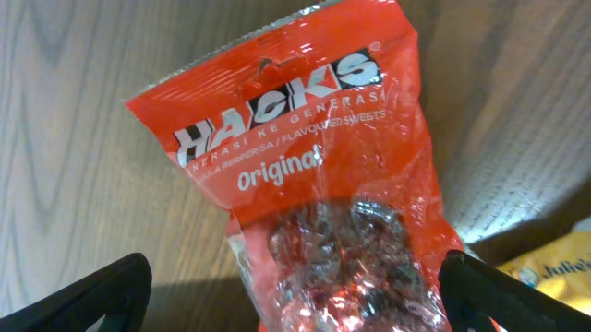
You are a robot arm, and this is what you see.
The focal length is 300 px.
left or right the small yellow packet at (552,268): right
